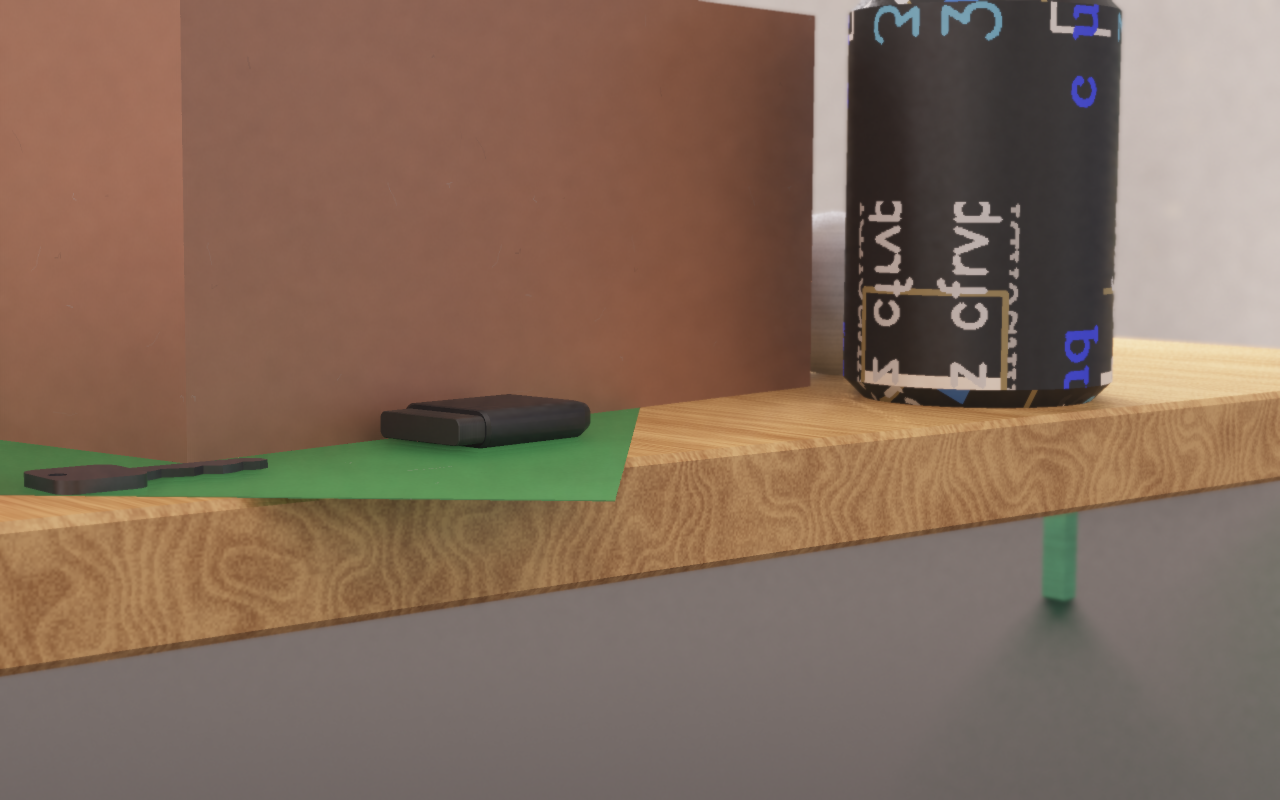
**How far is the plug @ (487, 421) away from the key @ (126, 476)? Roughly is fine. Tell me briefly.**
Roughly 101 mm.

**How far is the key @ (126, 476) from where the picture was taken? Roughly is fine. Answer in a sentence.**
The depth is 437 mm.

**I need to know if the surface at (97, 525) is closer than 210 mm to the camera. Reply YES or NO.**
NO.

